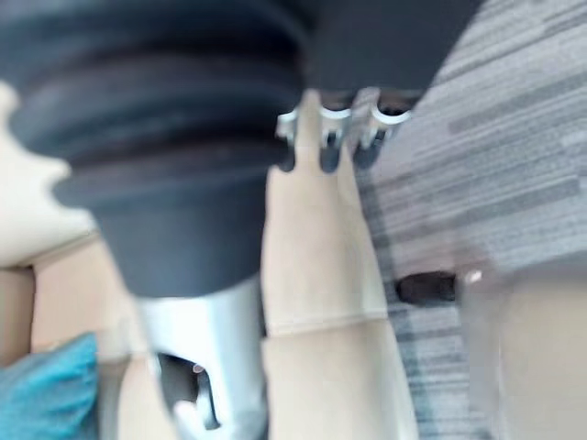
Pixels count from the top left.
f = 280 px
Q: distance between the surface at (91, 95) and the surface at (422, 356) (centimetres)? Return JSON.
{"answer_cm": 64.4}
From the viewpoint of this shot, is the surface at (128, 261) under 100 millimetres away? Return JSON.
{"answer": true}
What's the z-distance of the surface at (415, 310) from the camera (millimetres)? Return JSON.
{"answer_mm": 559}
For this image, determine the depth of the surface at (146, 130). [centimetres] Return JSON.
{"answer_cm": 5.2}
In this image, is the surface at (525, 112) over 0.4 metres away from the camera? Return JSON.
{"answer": true}
